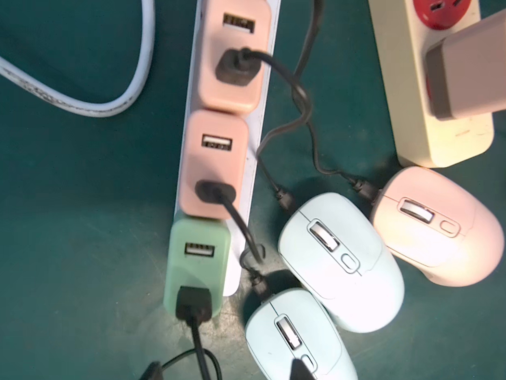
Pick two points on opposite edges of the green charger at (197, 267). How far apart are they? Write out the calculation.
Actual size ≈ 2.6 cm
Opposite edges: (167, 264), (226, 270)
Apparent size = √((226 - 167)² + (270 - 264)²) = 59 px
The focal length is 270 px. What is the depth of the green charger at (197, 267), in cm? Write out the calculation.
Distance from the camera = focal length · actual size / apparent size = 270 · 2.6 / 59 = 11.9 cm
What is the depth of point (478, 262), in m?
0.182
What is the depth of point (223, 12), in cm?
10.3
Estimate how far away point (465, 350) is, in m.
0.235
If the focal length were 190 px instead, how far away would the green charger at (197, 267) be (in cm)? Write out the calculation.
Distance from the camera = focal length · actual size / apparent size = 190 · 2.6 / 59 = 8.4 cm
